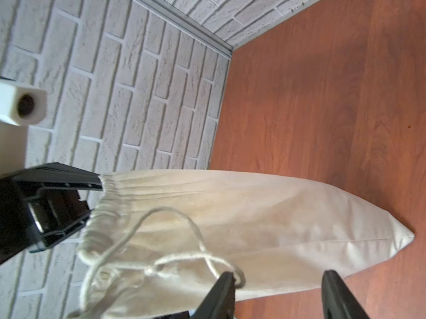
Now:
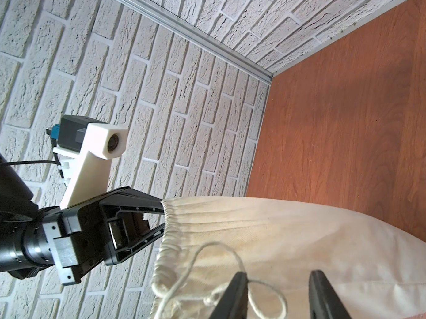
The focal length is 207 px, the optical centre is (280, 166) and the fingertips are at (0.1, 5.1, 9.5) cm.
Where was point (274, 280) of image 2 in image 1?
[232, 243]
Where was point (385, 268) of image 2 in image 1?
[340, 228]
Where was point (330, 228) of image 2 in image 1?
[289, 194]
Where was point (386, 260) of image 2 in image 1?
[341, 221]
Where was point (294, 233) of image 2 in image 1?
[253, 198]
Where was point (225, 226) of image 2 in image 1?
[177, 194]
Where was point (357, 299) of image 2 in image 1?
[315, 258]
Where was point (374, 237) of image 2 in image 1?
[330, 201]
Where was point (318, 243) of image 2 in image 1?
[277, 207]
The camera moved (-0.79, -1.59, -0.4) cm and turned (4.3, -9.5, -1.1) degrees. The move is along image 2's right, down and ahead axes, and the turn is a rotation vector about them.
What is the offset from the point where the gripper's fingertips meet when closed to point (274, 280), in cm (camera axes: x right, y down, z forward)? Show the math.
Match in image 1: (232, 243)
Lens distortion: small
With the camera's turn undone = (232, 243) rotated by (-4.3, 9.5, 1.1) degrees = (265, 258)
Parallax in y = 258 − 280 = -22 px
Pixels from centre = 258 − 166 = 92 px
Depth = (focal length × move down − pixels from centre × move ahead) / parallax = (207 × (-1.59) − 92 × (-0.4)) / (-22) = (-329.13 − (-36.8)) / (-22) = -292.33 / (-22) = 13.3 cm
Right of the camera ≈ -0.3 cm
Down from the camera ≈ 6.9 cm
From the fingertips = (right, down, depth) − fingertips = (-0.3, 6.9, 13.3) − (0.1, 5.1, 9.5) = (-0.4, 1.8, 3.8) cm
If I closed now, would that point be between the fingertips? no
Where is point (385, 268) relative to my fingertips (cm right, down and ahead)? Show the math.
Match in image 1: (340, 228)
Lens distortion: small, but non-square pixels can throw off triangulation
Depth by eye ≈ 19.1 cm
Right of the camera ≈ 9.8 cm
Down from the camera ≈ 8.9 cm
From the fingertips = (right, down, depth) − fingertips = (9.8, 8.9, 19.1) − (0.1, 5.1, 9.5) = (9.7, 3.8, 9.6) cm
If I closed now, would that point be between the fingertips? no
